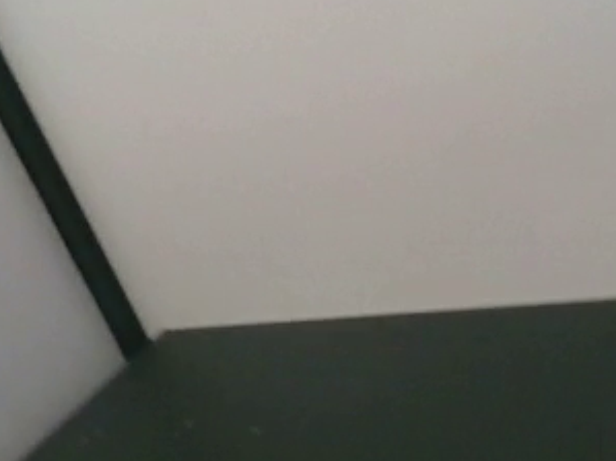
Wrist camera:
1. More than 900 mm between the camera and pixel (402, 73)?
no
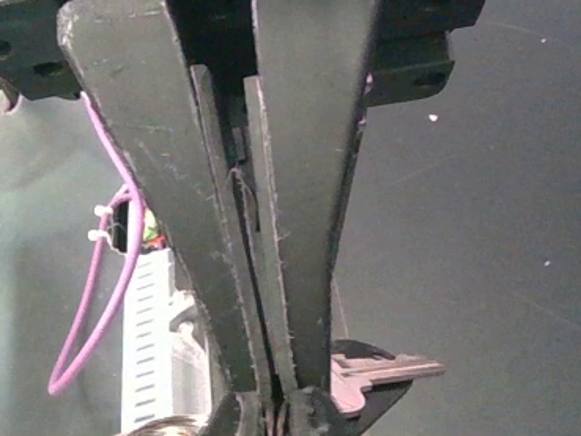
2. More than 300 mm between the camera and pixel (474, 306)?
yes
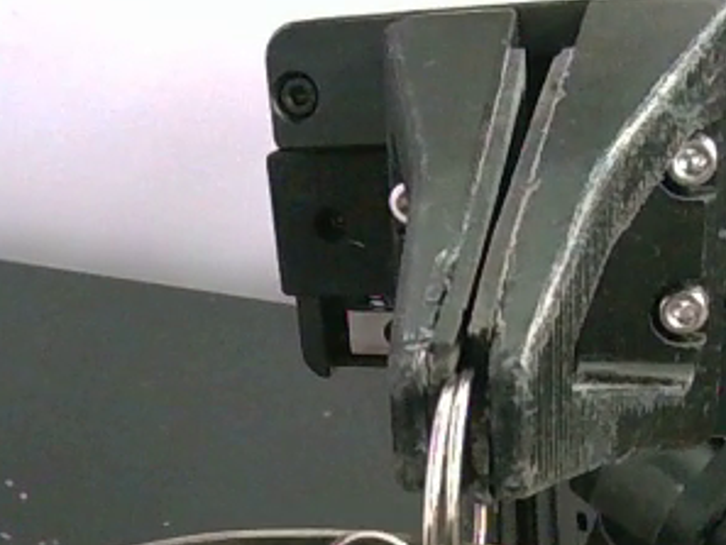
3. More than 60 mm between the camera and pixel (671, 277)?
yes
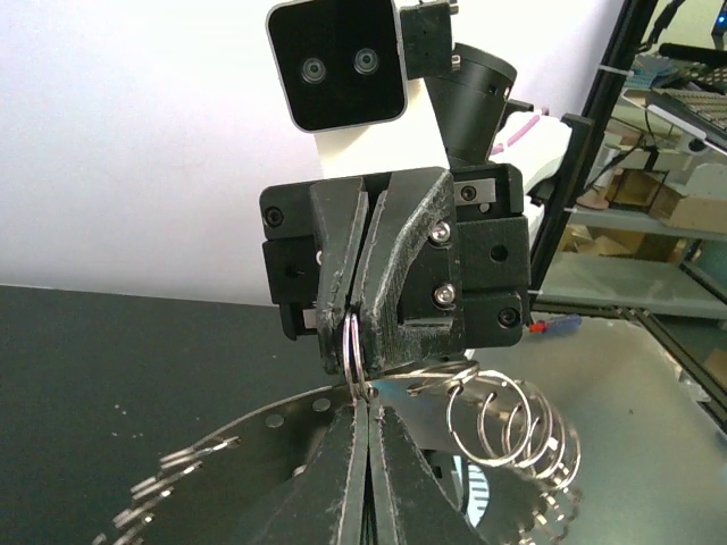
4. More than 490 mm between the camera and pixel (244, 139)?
yes
